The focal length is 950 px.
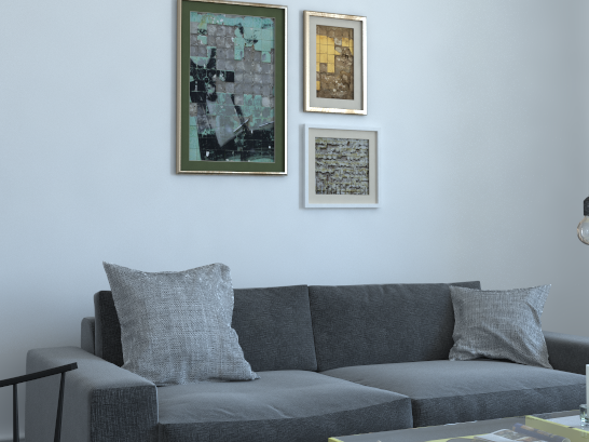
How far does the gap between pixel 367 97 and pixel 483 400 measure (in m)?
1.77

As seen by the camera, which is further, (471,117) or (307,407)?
(471,117)

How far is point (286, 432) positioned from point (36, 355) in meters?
1.12

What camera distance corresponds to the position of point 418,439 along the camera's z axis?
1074 centimetres

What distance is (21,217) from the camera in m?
4.00

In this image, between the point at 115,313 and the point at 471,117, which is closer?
the point at 115,313

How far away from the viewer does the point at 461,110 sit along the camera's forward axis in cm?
502

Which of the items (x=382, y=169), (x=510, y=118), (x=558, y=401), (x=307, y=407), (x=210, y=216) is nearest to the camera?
(x=307, y=407)

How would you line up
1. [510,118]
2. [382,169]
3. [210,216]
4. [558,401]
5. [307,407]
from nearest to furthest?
[307,407] < [558,401] < [210,216] < [382,169] < [510,118]

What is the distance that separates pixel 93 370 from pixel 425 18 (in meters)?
2.65

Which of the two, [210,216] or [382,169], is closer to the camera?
[210,216]

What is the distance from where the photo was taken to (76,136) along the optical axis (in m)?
4.10

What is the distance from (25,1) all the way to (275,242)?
5.16 feet

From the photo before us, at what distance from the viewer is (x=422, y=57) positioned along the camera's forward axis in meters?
4.91

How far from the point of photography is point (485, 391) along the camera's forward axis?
3.63 metres

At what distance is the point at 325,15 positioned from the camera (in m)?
4.63

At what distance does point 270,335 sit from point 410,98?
1558 millimetres

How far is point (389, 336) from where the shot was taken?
4284 mm

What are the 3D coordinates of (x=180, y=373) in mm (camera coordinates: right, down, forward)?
(-423, 563, 3558)

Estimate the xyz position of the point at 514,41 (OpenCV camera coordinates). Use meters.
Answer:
(1.20, -0.98, 5.18)

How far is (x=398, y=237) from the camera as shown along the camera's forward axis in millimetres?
4838

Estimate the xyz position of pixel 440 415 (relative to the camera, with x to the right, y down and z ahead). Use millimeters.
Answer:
(531, 703, 3502)

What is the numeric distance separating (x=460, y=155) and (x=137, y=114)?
1.77 metres
